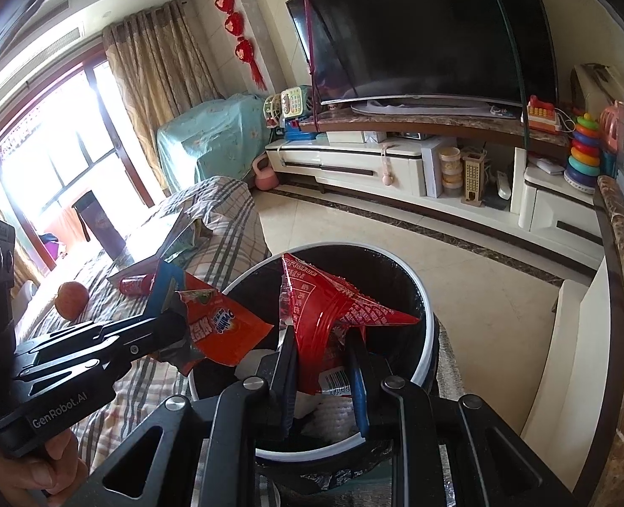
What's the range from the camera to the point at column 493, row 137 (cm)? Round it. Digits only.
63
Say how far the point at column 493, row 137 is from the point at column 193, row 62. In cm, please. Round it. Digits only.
268
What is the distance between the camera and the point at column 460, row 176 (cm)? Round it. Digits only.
87
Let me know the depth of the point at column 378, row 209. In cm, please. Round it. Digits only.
122
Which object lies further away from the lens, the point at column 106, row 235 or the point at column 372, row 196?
point at column 372, row 196
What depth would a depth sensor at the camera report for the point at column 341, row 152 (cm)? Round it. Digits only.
120
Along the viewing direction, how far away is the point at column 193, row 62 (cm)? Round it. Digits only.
190
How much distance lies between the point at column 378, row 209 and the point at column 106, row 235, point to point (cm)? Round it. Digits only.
112
